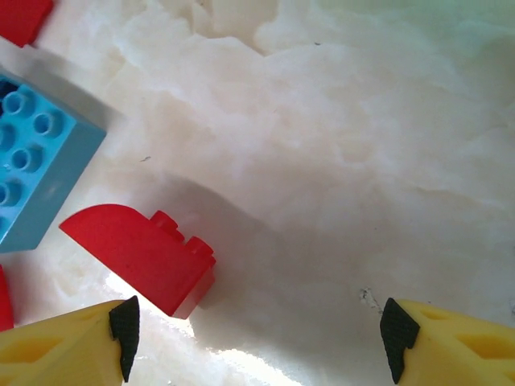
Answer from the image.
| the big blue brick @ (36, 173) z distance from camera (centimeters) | 12.4 |
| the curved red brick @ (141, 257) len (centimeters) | 5.1 |
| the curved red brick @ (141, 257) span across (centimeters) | 2.7 |
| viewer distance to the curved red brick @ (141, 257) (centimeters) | 10.4 |
